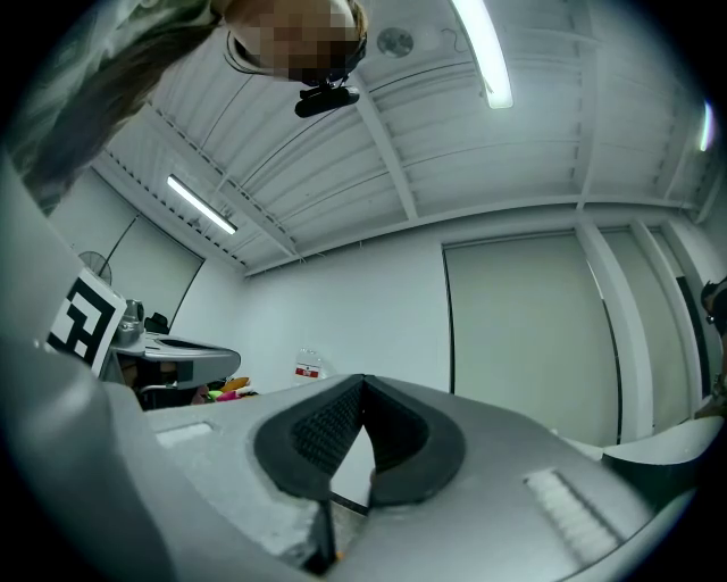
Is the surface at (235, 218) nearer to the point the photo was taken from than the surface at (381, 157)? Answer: no
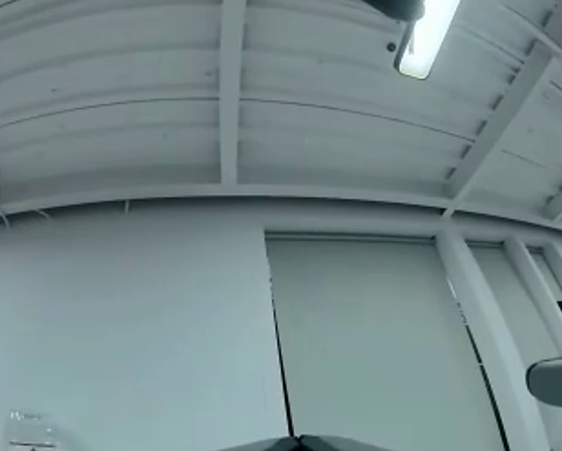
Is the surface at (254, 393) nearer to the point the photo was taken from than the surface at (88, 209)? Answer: yes
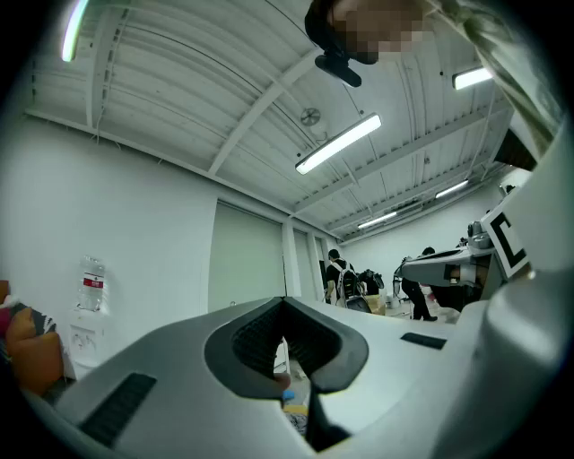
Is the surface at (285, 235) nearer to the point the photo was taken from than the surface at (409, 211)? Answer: yes
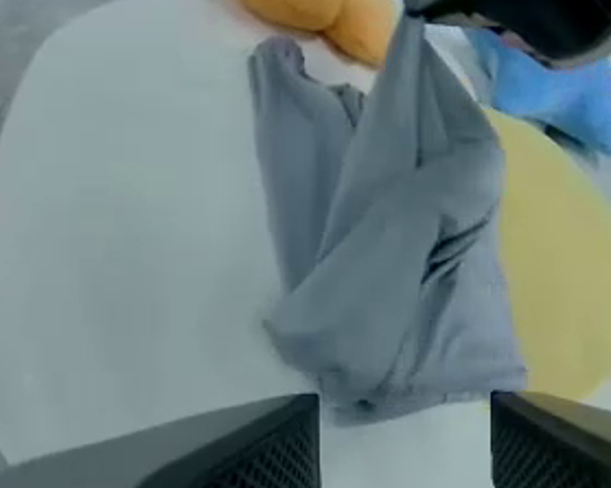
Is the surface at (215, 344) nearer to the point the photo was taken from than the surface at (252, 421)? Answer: no
